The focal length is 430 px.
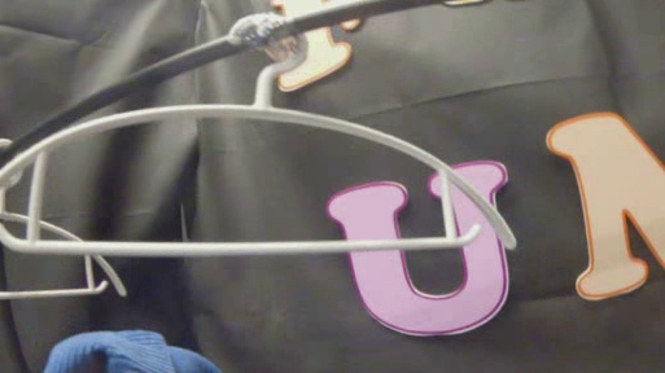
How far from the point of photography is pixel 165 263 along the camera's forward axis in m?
0.776

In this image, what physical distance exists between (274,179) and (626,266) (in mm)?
659

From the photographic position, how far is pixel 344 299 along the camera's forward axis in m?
0.695

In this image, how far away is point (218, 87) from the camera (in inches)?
37.08

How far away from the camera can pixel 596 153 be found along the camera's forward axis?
0.534 metres

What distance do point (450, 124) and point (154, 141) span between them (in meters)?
0.567

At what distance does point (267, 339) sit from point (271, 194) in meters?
0.315

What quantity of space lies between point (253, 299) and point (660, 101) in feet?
2.735

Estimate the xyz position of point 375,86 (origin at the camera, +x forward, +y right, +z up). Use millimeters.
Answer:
(751, 72, 212)

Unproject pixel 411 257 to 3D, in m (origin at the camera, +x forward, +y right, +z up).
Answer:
(0.698, 0.134, -0.139)

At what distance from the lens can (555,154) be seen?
571 mm

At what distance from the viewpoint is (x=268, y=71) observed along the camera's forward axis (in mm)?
294

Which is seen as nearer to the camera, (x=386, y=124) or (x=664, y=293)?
(x=664, y=293)

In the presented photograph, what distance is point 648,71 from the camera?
0.519m

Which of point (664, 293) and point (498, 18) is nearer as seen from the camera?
point (664, 293)

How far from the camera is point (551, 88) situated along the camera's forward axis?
59.3 centimetres

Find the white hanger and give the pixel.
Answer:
[232,181]

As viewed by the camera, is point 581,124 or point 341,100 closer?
point 581,124
